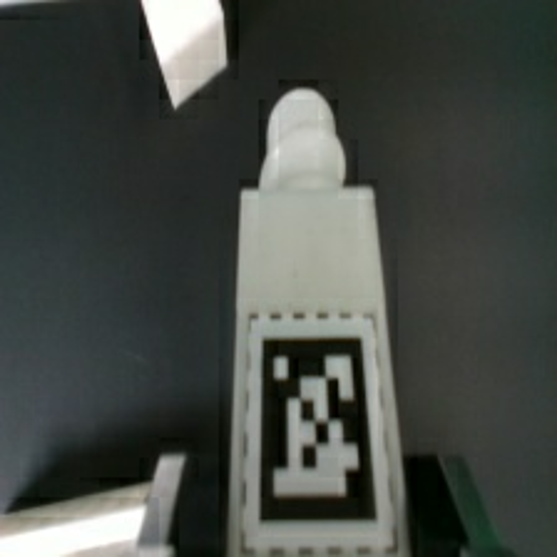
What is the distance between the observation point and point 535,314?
8.06 inches

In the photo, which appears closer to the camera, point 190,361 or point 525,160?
point 190,361

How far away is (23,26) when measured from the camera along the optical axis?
19.6 cm

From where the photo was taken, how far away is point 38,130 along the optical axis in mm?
192

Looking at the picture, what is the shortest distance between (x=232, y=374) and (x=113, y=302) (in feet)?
0.20

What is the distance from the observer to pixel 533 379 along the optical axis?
202 mm

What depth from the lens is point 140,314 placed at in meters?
0.19

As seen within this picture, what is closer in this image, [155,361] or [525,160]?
[155,361]

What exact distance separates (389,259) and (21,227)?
18.0 centimetres

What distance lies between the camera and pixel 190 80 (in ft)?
0.63

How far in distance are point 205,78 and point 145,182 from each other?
4.2cm

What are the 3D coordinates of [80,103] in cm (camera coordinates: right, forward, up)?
(-10.0, 19.5, 4.7)

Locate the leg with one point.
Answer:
(312, 299)

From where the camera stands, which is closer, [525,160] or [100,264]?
[100,264]

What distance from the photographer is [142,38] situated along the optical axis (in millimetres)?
200

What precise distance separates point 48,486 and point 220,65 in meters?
0.14

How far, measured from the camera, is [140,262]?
7.52 inches

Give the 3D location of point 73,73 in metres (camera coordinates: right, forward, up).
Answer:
(-0.104, 0.196, 0.056)
